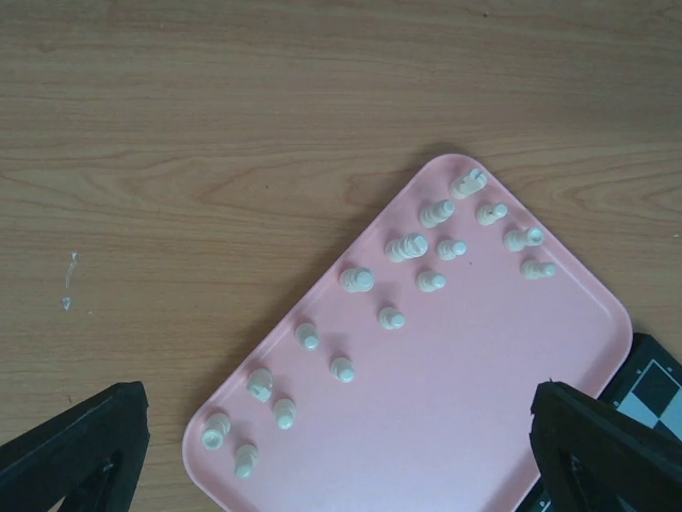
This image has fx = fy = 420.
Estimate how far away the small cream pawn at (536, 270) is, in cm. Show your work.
True size ≈ 2.8 cm
Opposite edges: (521, 270), (555, 270)
Apparent size = 555 - 521 = 34 px
Distance = focal length * true size / apparent size = 420 * 2.8 / 34 = 34.6 cm
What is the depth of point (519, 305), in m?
0.33
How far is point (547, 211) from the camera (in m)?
0.34
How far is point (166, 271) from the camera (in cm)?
29.5
